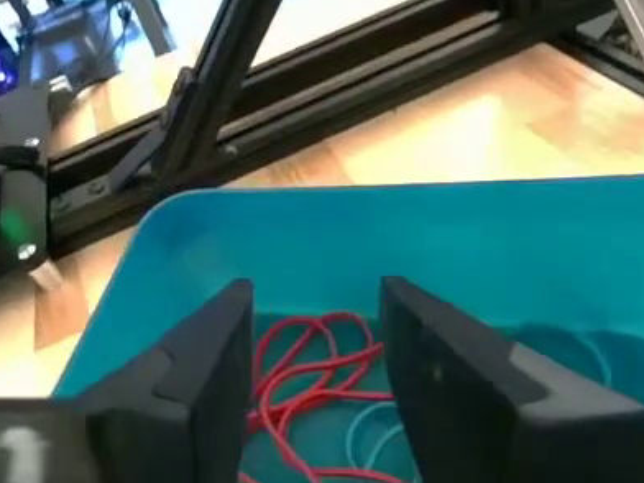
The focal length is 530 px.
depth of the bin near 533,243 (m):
0.165
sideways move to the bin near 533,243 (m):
0.071 right
